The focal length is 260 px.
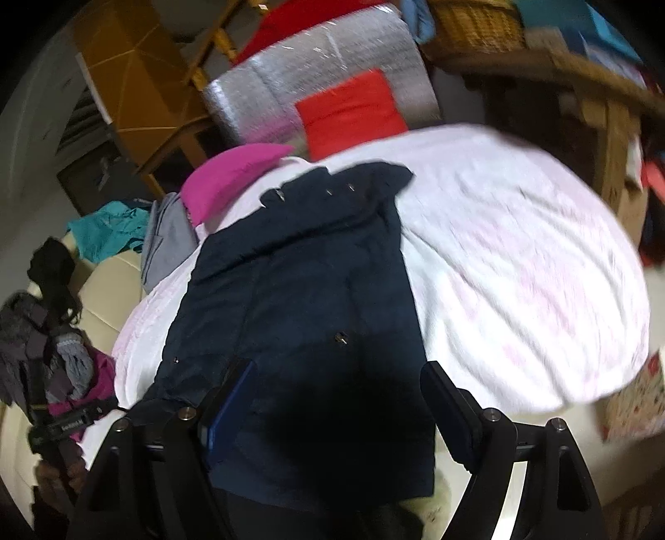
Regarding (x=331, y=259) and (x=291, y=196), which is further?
(x=291, y=196)

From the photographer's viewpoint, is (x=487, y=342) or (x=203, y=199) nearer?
(x=487, y=342)

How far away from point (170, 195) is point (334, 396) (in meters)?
1.086

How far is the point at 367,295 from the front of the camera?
280 mm

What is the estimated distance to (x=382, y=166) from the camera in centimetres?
44.9

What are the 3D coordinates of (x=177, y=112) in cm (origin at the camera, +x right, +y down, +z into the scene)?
(-74.8, -84.8, 79.7)

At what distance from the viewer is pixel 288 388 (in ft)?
0.784

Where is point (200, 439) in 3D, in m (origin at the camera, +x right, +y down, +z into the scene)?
(-0.042, 0.046, 0.062)

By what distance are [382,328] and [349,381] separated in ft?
0.203

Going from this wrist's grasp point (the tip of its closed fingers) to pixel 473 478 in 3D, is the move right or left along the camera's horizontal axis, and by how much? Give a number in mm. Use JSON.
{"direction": "right", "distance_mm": 35}

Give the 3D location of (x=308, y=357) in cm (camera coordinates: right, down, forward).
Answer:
(-3.0, 6.7, 25.8)

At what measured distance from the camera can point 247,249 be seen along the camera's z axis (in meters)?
0.443

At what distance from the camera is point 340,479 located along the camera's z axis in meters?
0.160

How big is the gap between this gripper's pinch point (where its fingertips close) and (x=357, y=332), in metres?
0.129

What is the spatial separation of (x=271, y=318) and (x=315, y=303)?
6.2cm

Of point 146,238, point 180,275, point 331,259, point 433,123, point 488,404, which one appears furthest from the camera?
point 433,123

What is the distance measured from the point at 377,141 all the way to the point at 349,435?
863 millimetres

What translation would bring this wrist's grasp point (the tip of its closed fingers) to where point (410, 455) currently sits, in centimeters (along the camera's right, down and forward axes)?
(5.6, 9.0, 3.5)

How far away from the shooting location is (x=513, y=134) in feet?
1.600

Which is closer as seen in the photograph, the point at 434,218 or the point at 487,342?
the point at 487,342

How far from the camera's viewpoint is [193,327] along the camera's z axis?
0.393m

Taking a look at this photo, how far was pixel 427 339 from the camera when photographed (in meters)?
0.238

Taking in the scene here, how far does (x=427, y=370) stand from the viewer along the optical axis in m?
0.106

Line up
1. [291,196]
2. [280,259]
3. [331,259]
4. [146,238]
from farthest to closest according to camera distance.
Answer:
[146,238], [291,196], [280,259], [331,259]

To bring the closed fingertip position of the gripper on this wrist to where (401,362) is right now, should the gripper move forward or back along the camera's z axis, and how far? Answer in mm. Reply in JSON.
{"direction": "forward", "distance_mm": 91}

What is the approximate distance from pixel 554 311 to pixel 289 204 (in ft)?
1.532

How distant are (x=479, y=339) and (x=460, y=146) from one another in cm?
52.4
